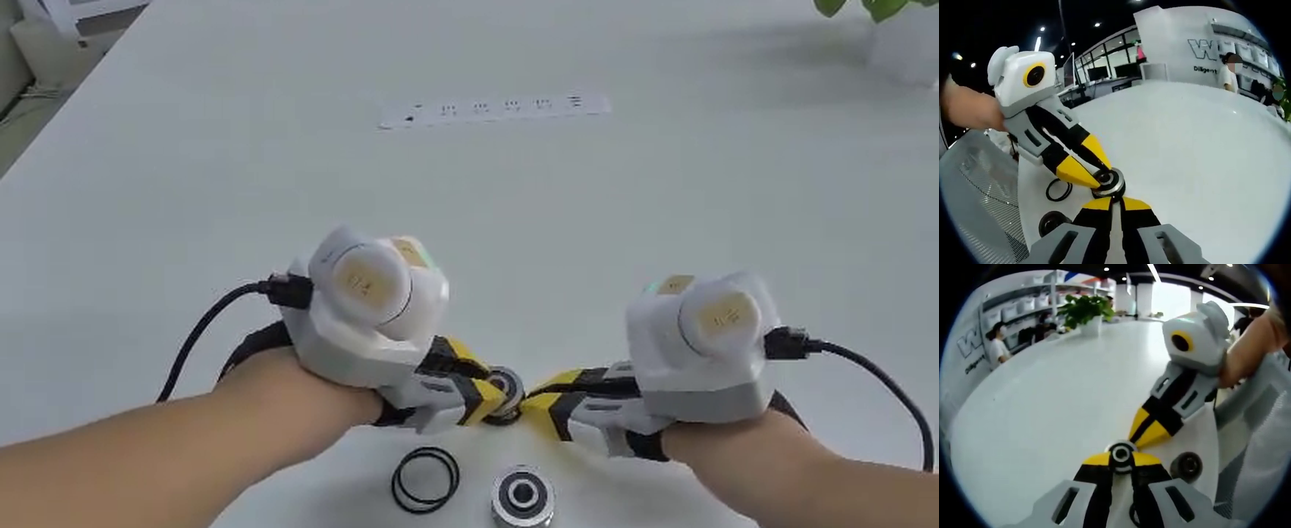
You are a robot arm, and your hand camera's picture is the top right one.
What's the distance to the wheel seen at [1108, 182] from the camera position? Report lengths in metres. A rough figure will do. Depth: 0.12 m.
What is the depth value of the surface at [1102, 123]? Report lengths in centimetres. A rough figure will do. Looks like 32 cm.
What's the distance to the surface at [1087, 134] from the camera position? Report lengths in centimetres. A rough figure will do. That's 14 cm.
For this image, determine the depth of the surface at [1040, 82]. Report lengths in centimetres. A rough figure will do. 9 cm, roughly.
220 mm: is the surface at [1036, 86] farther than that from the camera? no
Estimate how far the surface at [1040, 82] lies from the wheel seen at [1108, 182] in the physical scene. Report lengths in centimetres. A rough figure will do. Just about 13 cm.
